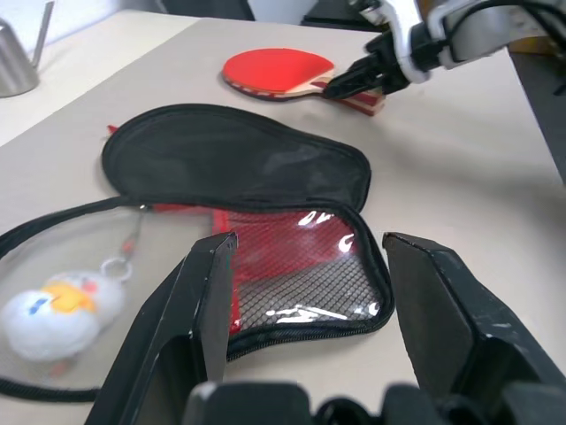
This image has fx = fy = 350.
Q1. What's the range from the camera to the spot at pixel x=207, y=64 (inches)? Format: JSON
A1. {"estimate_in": 22.5}

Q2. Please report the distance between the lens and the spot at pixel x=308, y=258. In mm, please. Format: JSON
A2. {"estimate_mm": 264}

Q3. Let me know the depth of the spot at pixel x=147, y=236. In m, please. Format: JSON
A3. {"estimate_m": 0.295}

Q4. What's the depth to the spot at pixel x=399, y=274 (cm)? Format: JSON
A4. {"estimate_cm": 9.6}

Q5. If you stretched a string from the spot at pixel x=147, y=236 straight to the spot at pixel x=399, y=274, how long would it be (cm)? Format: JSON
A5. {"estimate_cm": 24.6}

